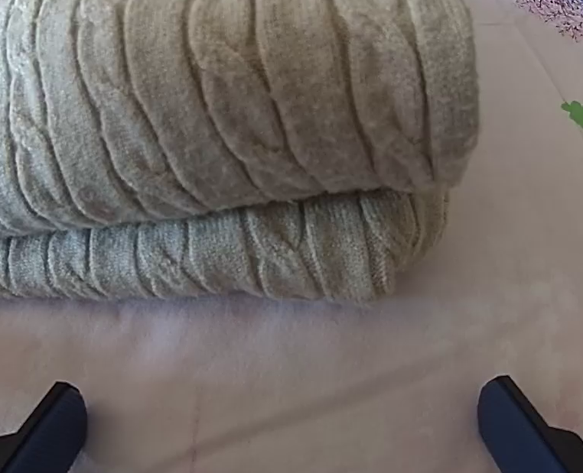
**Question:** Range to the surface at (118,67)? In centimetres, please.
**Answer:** 9.9 centimetres

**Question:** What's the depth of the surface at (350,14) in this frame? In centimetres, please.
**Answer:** 9.4 centimetres

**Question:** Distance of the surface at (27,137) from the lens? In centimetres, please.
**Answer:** 10.6 centimetres

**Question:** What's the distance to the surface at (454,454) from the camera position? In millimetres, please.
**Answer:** 112 millimetres

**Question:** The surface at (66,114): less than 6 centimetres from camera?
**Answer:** No

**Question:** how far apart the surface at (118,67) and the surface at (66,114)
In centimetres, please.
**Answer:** 1.6 centimetres

